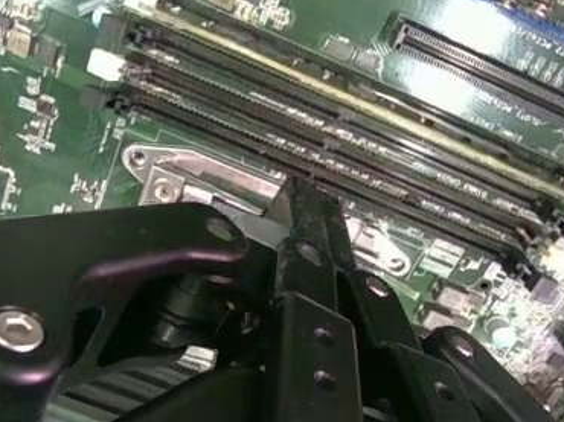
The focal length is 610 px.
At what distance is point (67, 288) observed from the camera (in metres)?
0.079

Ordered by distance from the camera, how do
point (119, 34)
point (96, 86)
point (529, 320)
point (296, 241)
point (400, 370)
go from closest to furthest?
point (400, 370)
point (296, 241)
point (119, 34)
point (96, 86)
point (529, 320)

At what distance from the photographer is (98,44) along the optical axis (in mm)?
169

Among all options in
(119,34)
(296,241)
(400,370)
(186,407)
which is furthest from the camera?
(119,34)

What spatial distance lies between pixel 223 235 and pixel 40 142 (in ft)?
0.373

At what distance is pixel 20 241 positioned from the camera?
0.082m

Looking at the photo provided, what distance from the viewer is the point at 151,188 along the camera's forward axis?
7.79 inches

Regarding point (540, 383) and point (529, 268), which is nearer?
point (529, 268)

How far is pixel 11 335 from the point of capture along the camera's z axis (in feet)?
0.220

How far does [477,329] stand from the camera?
0.219 meters

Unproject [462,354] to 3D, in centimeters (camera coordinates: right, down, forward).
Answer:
(3.5, 2.8, 11.6)

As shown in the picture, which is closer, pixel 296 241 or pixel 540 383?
pixel 296 241

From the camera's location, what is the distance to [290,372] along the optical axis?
0.262ft

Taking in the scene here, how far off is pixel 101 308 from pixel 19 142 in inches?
5.05

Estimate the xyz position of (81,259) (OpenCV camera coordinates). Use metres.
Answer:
(-0.029, 0.007, 0.085)

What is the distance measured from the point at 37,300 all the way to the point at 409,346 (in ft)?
0.217

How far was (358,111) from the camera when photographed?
189 millimetres

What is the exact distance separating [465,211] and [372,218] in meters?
0.030

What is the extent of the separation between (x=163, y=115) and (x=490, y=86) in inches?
3.87

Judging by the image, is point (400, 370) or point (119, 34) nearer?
point (400, 370)

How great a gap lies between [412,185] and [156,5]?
9.5cm

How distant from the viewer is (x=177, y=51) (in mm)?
181

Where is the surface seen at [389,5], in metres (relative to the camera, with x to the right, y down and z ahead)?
(0.031, -0.059, 0.178)
